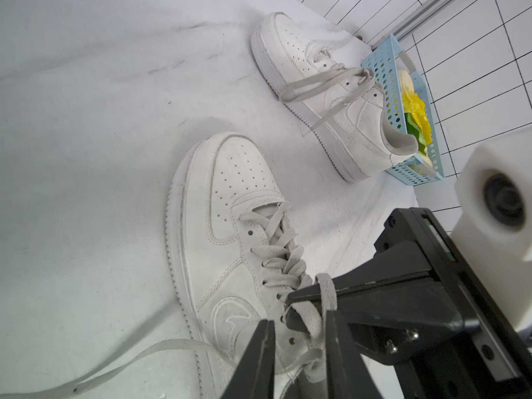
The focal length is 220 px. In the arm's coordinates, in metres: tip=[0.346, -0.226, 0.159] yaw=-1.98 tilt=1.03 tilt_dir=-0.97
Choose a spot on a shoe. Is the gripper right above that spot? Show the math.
Shoe: at (335, 96)
Where the gripper would land: (196, 308)
Offset right in the image: about 0.140 m
Offset up in the image: about 0.242 m
Image right, in the arm's axes = (cos(yaw), sin(yaw)) = (cos(-1.98), sin(-1.98)) = (-0.398, -0.917)
Image up, in the arm's axes = (-sin(yaw), cos(yaw)) = (0.917, -0.398)
Move = offset right * image right + offset up * image up = 0.140 * (-0.398, -0.917) + 0.242 * (0.917, -0.398) = (0.166, -0.225) m
Target = tip + move = (0.346, -0.226) + (0.166, -0.225) = (0.512, -0.451) m
Length of the move = sqrt(0.166^2 + (-0.225)^2) = 0.280 m
Lined up (within 0.02 m)? 0.280 >= 0.02, so no
